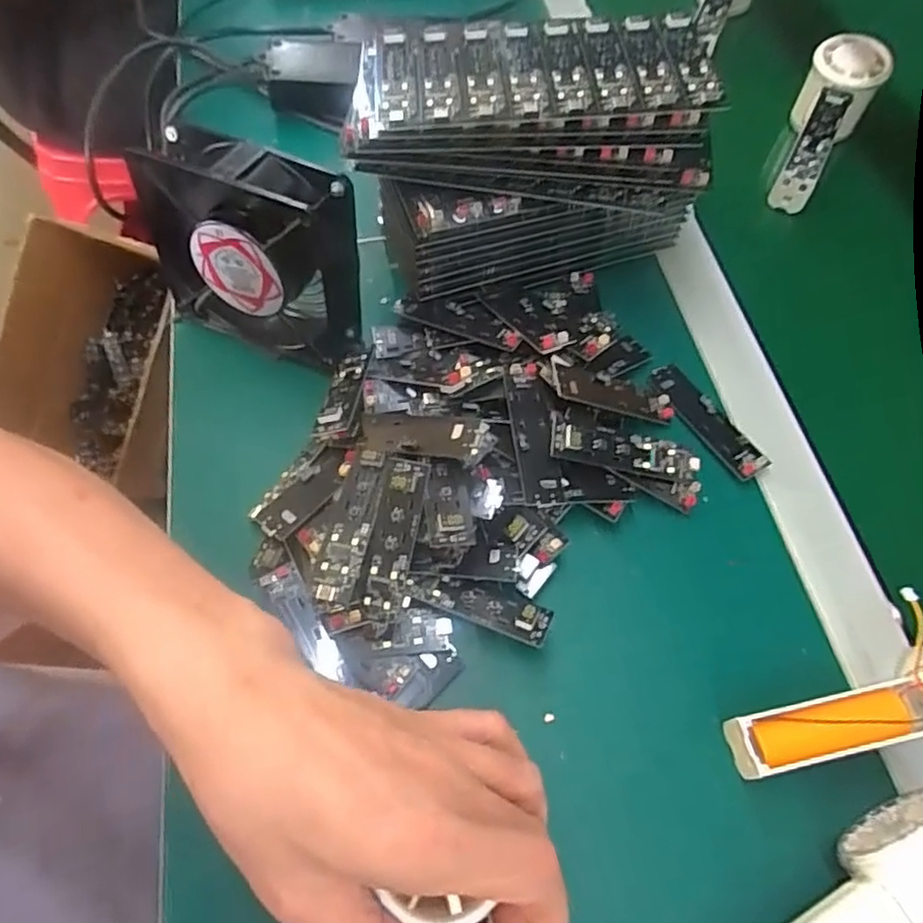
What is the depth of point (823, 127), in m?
0.490
